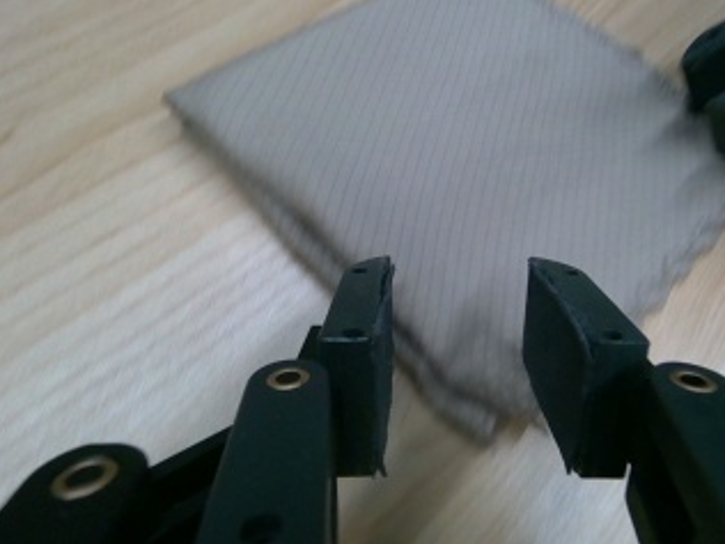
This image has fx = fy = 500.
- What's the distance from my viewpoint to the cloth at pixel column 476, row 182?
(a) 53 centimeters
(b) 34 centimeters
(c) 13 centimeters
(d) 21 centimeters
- c
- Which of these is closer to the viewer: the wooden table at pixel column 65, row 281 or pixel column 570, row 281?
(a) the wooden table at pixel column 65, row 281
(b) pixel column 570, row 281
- b
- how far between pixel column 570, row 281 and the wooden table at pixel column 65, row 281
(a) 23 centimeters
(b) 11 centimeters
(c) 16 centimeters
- b
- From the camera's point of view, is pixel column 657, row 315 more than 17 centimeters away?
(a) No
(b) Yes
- a
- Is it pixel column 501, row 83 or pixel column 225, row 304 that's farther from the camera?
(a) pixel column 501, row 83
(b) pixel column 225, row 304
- a
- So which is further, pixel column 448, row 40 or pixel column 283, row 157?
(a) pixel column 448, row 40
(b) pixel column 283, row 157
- a
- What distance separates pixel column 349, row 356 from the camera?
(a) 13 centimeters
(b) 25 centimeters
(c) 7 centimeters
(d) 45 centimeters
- c
